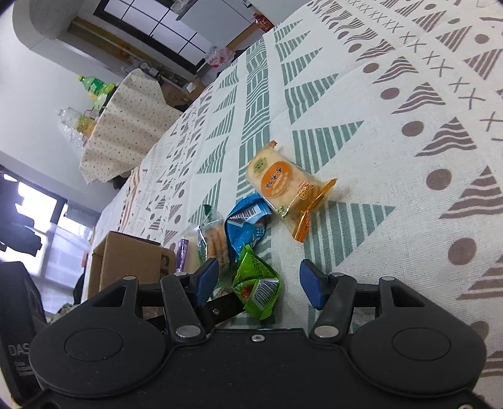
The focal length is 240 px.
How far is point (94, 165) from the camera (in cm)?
84.4
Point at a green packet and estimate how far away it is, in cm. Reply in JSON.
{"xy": [257, 284], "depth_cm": 14.7}
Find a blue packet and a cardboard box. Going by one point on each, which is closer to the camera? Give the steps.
Blue packet: at (245, 223), depth ~ 19.3 cm
Cardboard box: at (123, 254), depth ~ 23.6 cm
Comparison: 19.3 < 23.6
Closer to the camera: blue packet
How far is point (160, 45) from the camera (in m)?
2.453
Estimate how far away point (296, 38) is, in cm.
31.1
